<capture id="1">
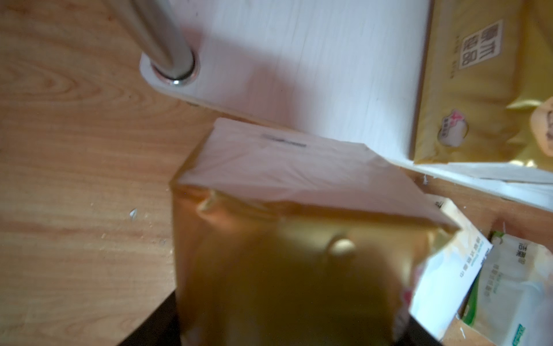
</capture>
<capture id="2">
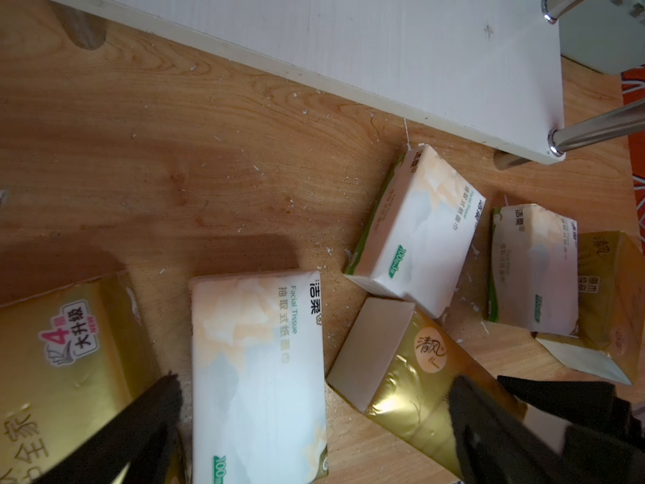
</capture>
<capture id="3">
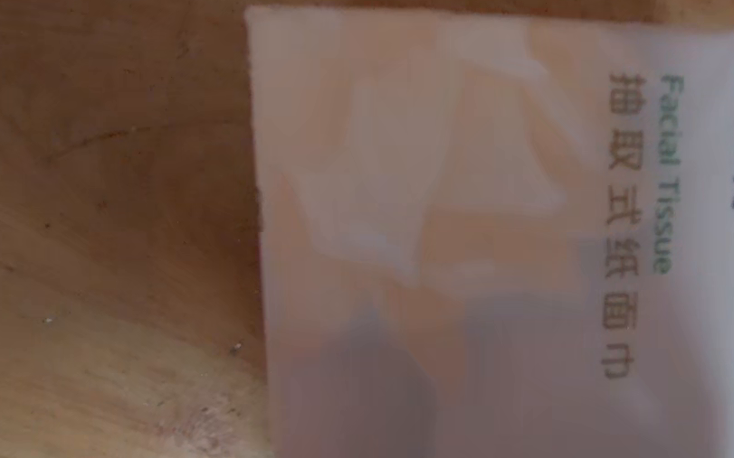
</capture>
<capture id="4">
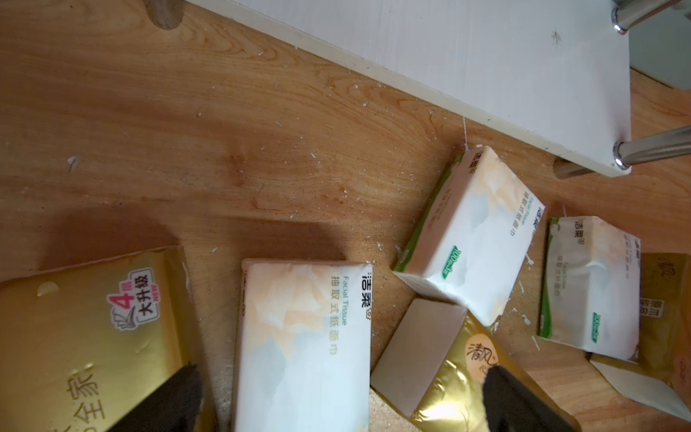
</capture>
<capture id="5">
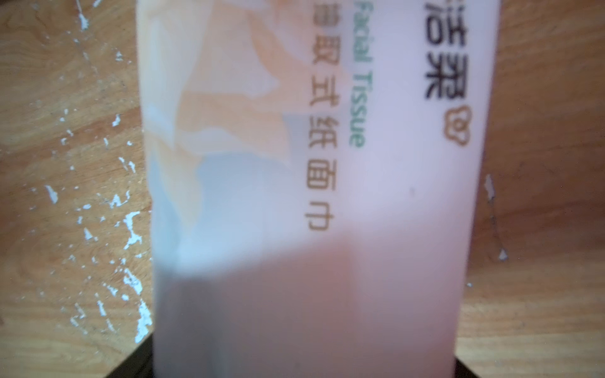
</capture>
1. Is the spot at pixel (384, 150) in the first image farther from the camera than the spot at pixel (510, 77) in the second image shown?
no
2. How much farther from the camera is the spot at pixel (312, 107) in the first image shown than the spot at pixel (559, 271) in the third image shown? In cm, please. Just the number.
6.5
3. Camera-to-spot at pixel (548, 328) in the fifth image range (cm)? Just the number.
10.7
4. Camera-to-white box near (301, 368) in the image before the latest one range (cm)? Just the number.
17.6
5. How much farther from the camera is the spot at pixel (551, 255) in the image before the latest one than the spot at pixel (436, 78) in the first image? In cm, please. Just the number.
17.7
